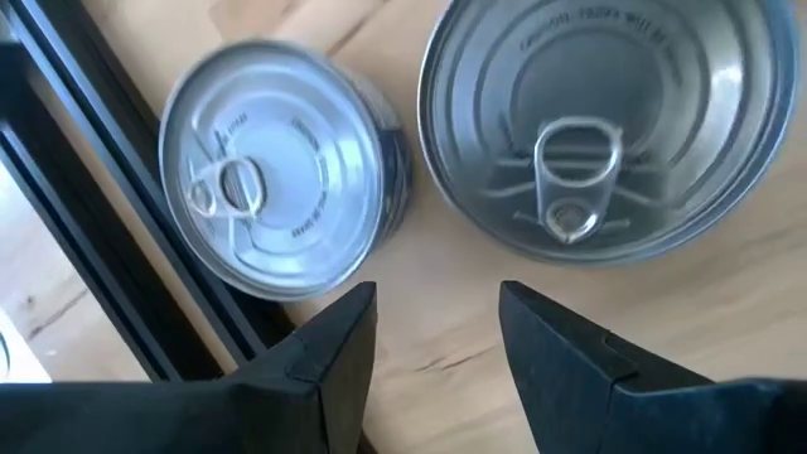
Scanning this photo from bottom to top, which do you reach first, the smaller can at [272, 189] or the larger can at [599, 120]?

The smaller can.

Suppose the smaller can at [272, 189] gets flicked horizontally so it leaves the picture as soon as possible. Does it go right or left?

Left.

Is the smaller can at [272, 189] the wrong answer to 'which is more to the right in this image, the smaller can at [272, 189] or the larger can at [599, 120]?'

Yes.

